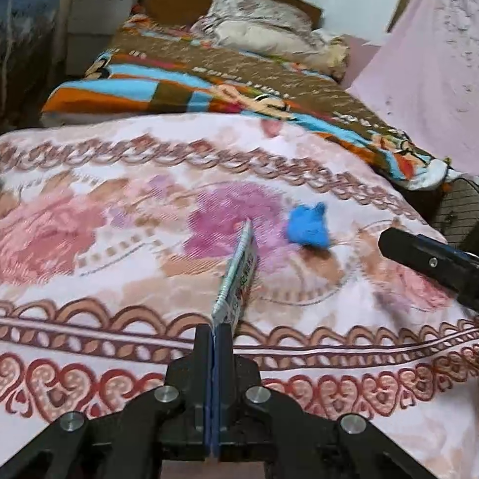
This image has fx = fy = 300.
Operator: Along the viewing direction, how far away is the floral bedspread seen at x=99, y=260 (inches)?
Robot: About 6.0 inches.
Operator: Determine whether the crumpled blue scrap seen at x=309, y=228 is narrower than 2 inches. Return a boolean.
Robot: true
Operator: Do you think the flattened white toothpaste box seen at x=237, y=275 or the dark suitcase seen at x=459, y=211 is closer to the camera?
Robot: The flattened white toothpaste box is the nearer one.
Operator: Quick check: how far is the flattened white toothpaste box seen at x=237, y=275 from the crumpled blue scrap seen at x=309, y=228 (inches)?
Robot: That's roughly 2.9 inches.
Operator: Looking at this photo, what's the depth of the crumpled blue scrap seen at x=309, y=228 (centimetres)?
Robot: That's 19.0 centimetres.
